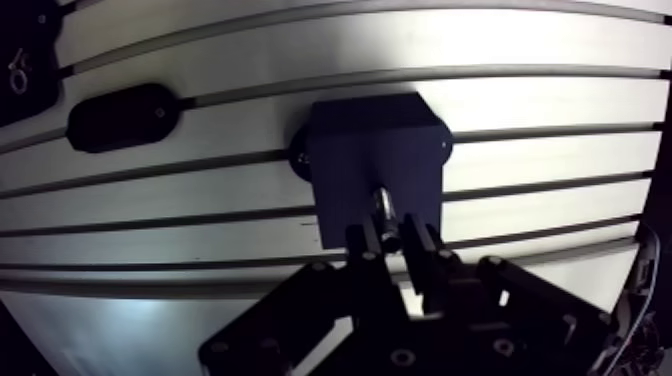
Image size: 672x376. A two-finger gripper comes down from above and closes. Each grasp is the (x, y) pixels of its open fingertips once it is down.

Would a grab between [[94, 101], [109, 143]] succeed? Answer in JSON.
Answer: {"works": false, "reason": "too_narrow"}

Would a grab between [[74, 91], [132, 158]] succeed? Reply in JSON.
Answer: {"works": true}

